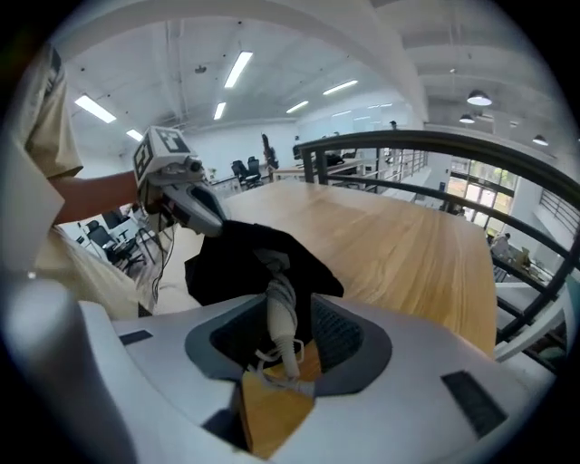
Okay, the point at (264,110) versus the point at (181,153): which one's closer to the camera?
point at (181,153)
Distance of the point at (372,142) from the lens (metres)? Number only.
0.497
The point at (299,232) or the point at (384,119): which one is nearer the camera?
point at (299,232)
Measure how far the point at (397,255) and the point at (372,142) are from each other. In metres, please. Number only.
0.534
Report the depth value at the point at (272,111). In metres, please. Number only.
4.955
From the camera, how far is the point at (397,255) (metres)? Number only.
0.227
